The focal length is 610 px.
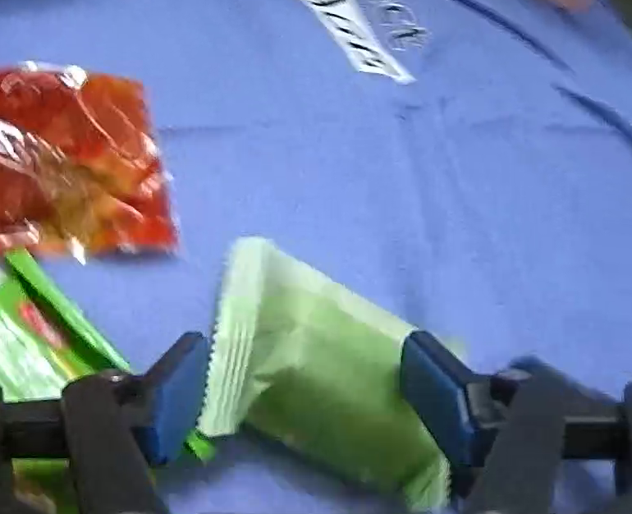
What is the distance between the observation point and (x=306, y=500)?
0.492 feet

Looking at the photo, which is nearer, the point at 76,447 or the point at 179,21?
the point at 76,447

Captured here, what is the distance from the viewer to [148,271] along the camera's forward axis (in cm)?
16.6

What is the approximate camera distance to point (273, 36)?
244mm

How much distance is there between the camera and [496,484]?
2.74 inches

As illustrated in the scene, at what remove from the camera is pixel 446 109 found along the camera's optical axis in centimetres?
26.5

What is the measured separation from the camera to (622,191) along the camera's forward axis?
0.307m

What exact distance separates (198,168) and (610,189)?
226 mm

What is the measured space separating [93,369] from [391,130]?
15.2 centimetres

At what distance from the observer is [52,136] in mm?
169

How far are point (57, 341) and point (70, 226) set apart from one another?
0.037 meters

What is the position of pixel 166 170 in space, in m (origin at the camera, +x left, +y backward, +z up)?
(0.047, -0.184, 0.026)

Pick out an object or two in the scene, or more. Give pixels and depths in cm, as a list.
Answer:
- pale green snack packet (318, 378): 13.4 cm
- red packet (29, 157): 16.2 cm

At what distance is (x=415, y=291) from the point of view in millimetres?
203

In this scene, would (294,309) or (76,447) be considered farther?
(294,309)

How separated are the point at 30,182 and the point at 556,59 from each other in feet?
1.014

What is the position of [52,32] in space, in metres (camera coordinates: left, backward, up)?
(0.097, -0.198, 0.081)

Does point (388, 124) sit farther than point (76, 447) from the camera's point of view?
Yes
